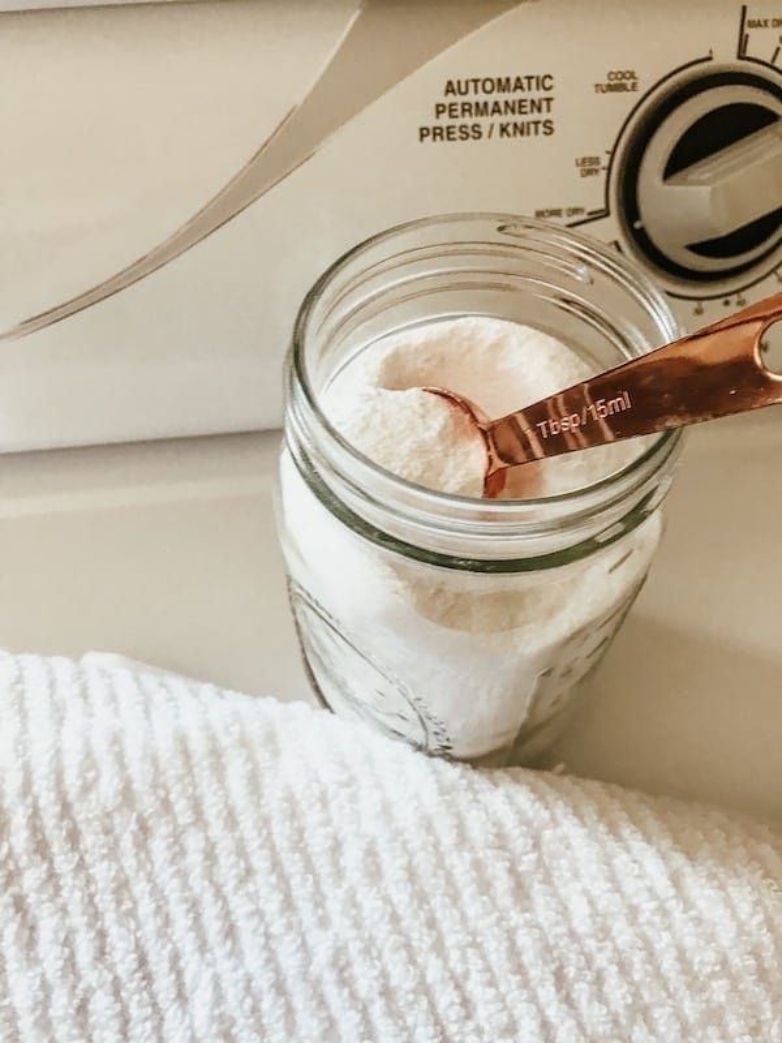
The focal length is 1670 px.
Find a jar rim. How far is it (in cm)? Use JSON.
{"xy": [506, 227], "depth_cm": 39.0}
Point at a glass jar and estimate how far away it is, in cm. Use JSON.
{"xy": [458, 562], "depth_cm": 35.3}
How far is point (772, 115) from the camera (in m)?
0.386
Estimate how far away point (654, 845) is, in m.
0.373
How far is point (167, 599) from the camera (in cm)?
43.4
